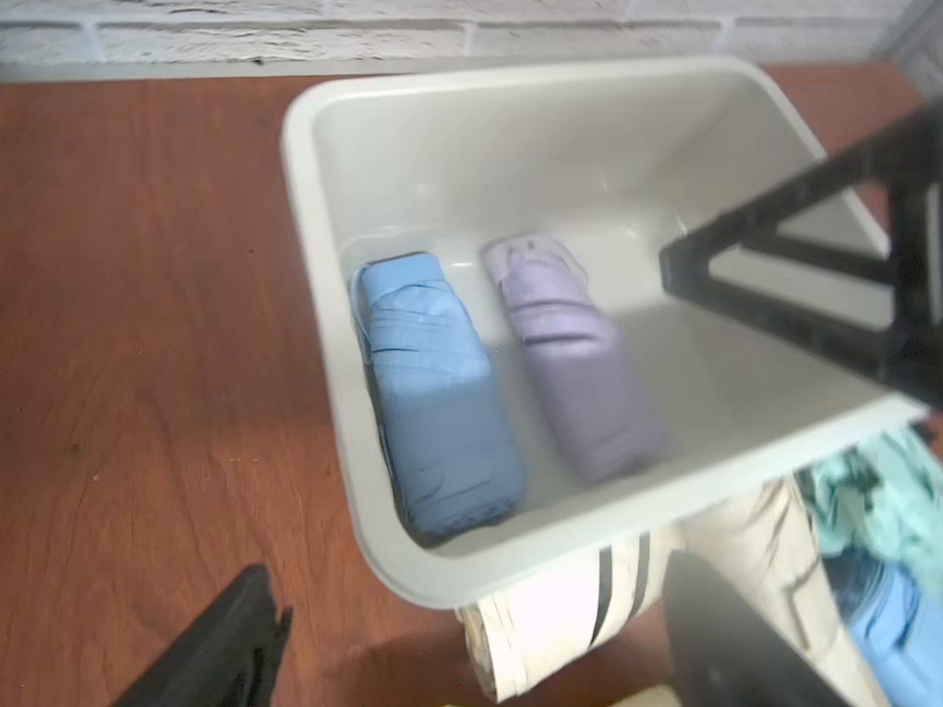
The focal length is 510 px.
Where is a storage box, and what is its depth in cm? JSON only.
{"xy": [608, 155], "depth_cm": 35.4}
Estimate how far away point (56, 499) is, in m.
0.271
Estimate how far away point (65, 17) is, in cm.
39.5
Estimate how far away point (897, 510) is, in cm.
28.6
